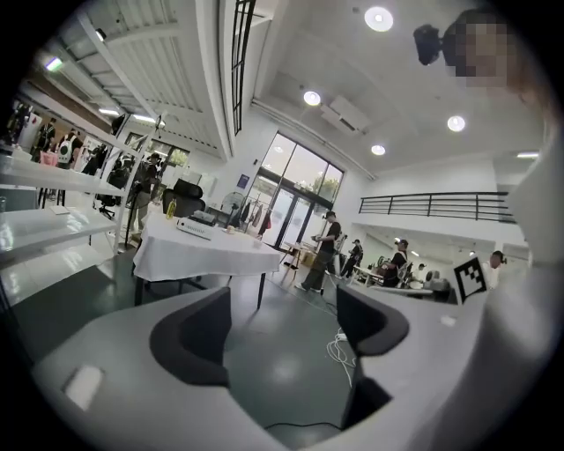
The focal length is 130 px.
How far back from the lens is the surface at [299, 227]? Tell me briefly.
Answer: Somewhere near 17.6 ft.
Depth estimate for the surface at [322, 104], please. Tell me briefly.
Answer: Its depth is about 11.1 ft.
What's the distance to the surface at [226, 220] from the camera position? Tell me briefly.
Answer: That's 13.4 ft.
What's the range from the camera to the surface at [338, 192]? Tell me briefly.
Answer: About 18.5 ft.
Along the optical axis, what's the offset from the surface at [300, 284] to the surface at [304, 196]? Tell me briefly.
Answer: 9.0 ft more distance.
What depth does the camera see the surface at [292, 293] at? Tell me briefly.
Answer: I'd say 7.0 ft.
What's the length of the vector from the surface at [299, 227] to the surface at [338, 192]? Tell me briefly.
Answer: Roughly 8.0 ft.
